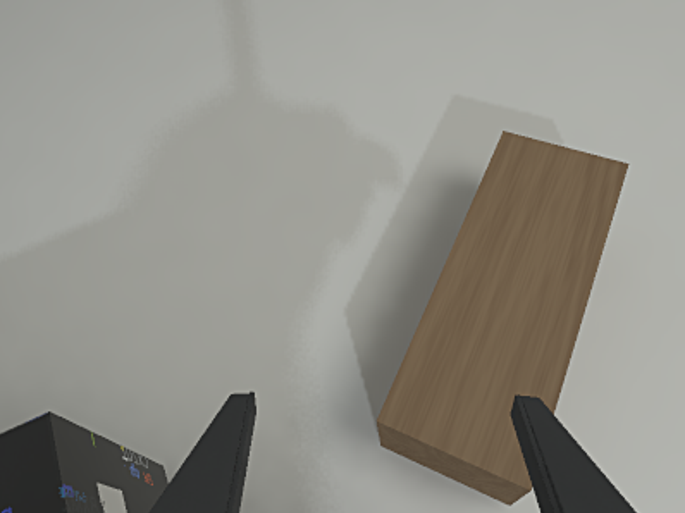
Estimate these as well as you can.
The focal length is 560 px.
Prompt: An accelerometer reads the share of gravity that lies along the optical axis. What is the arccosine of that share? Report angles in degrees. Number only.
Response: 31

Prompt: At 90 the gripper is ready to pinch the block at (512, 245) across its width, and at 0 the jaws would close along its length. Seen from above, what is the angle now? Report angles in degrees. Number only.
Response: 65

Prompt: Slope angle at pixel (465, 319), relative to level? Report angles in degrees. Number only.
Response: 0

